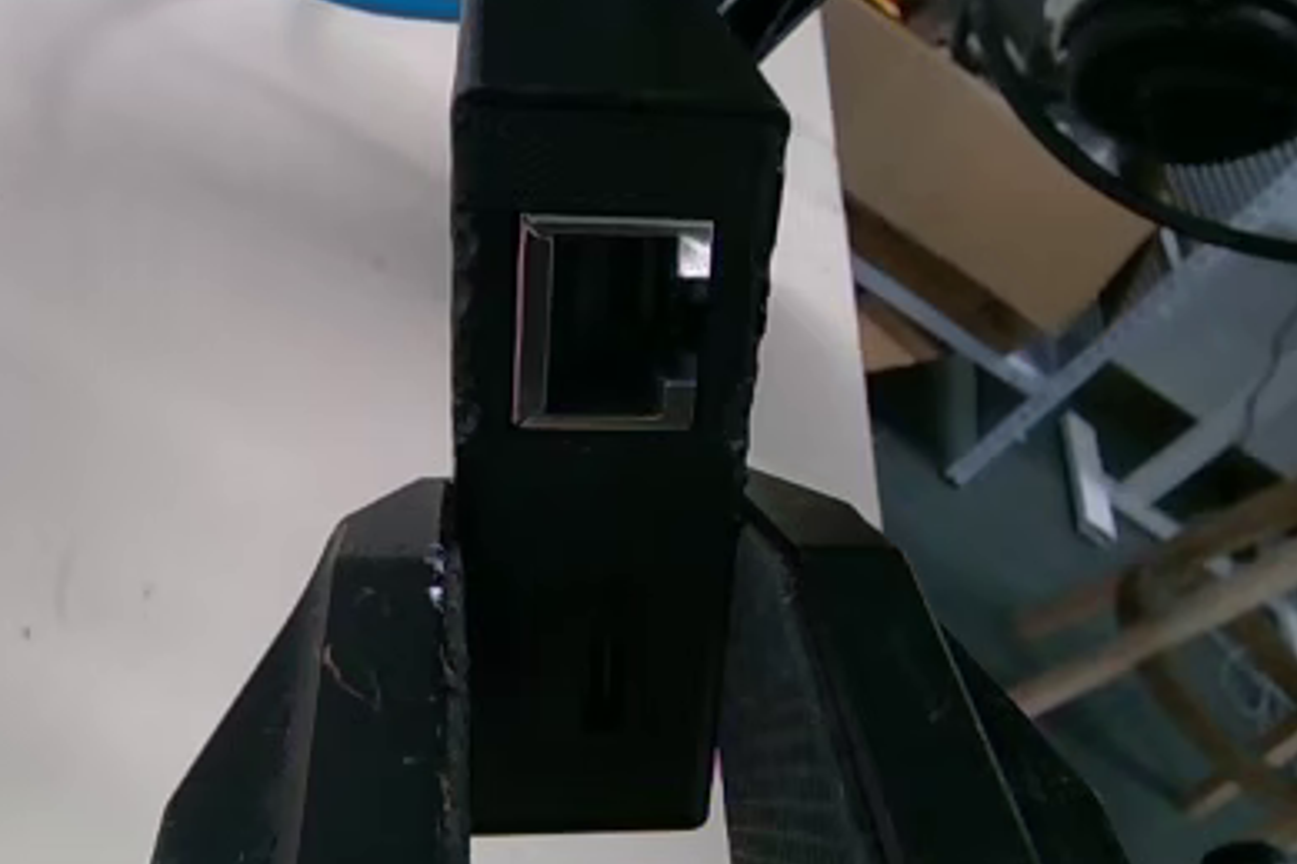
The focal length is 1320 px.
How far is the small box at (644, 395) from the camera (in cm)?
8.9
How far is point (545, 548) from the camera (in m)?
0.090
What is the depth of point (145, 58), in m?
0.314
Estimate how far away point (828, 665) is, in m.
0.071
